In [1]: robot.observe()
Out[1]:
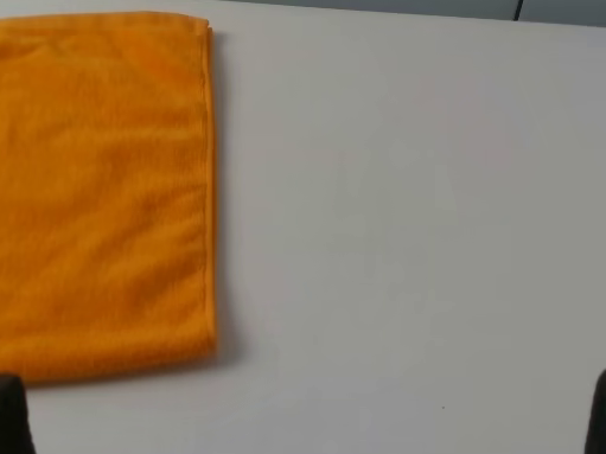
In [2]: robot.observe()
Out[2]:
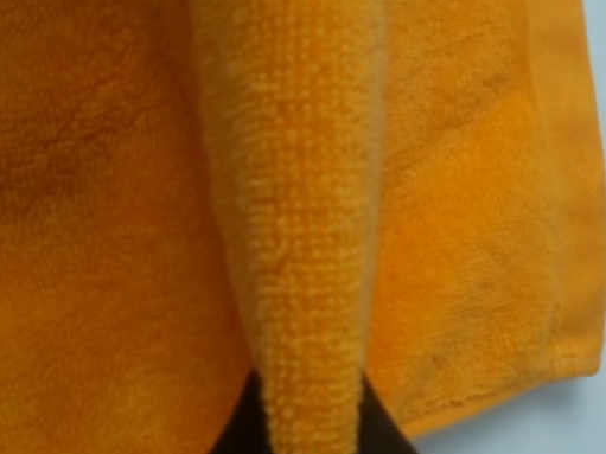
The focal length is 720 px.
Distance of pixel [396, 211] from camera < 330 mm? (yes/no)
yes
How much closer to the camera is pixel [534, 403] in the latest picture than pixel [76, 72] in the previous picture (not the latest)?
348 mm
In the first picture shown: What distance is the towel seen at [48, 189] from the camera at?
about 473 mm
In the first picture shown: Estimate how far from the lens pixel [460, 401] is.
about 392 mm
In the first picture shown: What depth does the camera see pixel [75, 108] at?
about 524 mm
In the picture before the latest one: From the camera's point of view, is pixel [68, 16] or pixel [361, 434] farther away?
pixel [68, 16]
